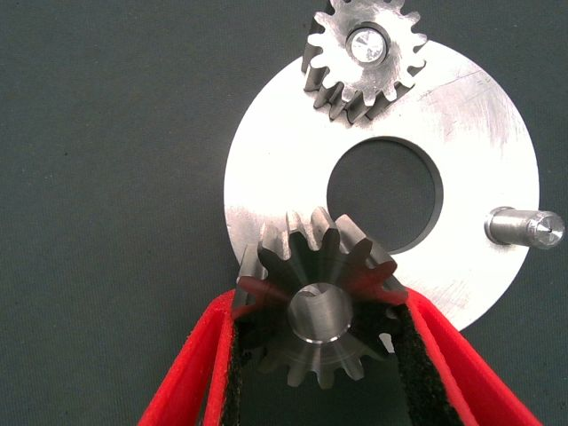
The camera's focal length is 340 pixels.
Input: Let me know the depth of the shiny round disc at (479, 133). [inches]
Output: 5.8
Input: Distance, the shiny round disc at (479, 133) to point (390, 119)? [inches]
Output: 1.6
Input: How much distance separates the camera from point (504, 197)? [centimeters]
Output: 15.0
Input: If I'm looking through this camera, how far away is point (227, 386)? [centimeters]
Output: 6.4
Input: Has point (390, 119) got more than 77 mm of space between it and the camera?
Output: yes
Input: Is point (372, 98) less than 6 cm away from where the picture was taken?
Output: no
